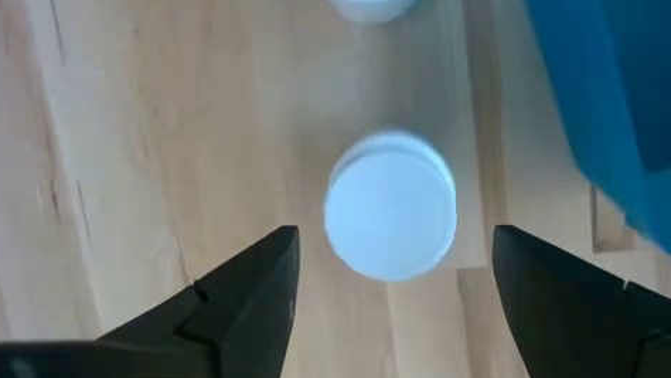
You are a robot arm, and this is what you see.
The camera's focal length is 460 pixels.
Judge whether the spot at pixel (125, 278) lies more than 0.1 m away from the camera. Yes
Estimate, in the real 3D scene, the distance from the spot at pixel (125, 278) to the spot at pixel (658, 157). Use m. 0.230
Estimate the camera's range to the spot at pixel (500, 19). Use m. 0.171
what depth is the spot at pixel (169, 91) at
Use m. 0.193
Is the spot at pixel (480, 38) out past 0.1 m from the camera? Yes
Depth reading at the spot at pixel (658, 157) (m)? 0.173
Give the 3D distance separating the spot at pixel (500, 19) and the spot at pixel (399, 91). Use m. 0.047
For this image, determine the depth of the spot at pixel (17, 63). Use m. 0.199
